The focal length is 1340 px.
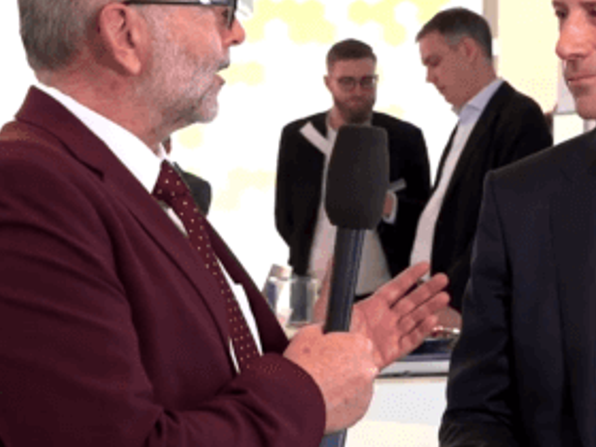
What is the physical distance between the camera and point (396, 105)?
706 centimetres

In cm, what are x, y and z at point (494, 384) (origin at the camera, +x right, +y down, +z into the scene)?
(30, 25, 203)

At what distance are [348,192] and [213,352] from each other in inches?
10.3

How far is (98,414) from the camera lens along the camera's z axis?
1286mm

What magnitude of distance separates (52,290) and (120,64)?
1.09ft

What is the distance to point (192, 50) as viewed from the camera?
1.55 m

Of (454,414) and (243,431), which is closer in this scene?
(243,431)

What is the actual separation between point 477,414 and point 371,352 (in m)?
0.55

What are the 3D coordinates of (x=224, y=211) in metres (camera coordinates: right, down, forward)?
(-0.37, -0.06, 6.92)

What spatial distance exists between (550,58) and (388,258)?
770 cm

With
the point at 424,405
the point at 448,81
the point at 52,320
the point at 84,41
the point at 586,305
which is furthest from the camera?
the point at 448,81

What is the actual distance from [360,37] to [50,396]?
19.3ft

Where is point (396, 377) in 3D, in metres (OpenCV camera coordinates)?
(0.24, 0.37, 3.18)

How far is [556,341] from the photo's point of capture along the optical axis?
194 centimetres

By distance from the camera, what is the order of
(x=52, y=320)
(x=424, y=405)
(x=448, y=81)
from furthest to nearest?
(x=448, y=81)
(x=424, y=405)
(x=52, y=320)

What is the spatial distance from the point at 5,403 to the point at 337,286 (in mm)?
408

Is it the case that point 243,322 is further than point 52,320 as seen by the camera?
Yes

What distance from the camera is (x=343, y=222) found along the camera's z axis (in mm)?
1577

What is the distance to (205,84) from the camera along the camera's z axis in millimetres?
1592

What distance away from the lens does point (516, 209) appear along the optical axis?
6.64 ft

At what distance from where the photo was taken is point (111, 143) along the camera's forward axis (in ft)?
5.06

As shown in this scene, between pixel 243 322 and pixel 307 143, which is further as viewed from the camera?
pixel 307 143

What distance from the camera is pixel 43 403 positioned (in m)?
1.29
